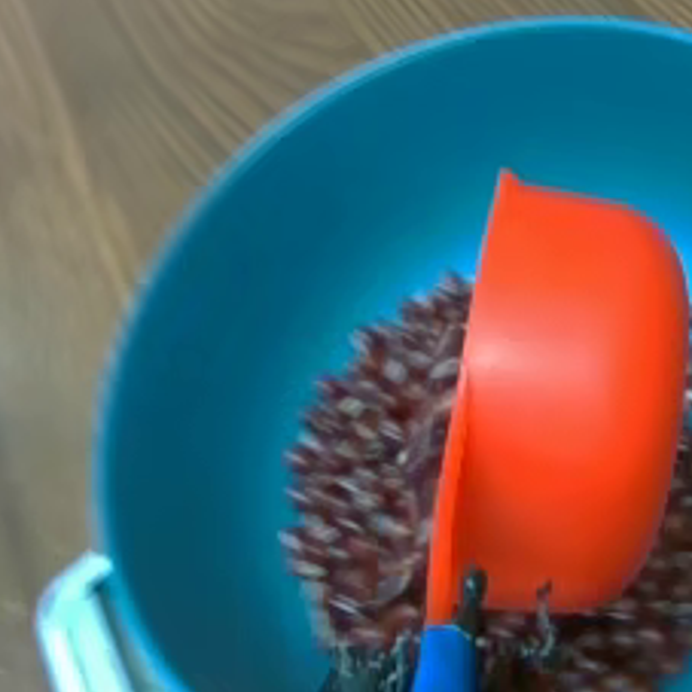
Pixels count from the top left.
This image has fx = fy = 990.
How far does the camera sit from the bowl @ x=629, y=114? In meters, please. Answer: 0.235 m.
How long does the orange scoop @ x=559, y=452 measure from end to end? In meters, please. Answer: 0.055 m.
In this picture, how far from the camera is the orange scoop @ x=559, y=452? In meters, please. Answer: 0.121 m.
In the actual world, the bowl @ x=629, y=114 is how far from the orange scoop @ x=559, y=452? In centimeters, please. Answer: 13.5 cm.
